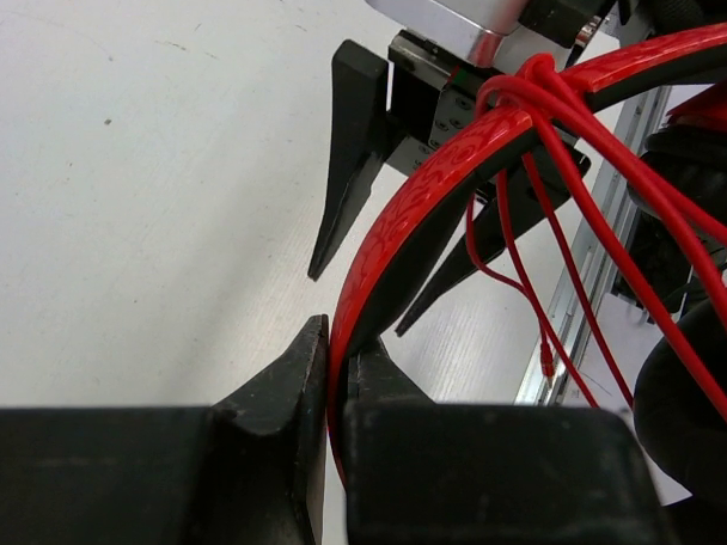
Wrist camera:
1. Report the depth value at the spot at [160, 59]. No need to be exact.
around 49 cm
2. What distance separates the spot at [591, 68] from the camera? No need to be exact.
around 10 cm
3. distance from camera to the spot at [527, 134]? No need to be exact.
around 10 cm
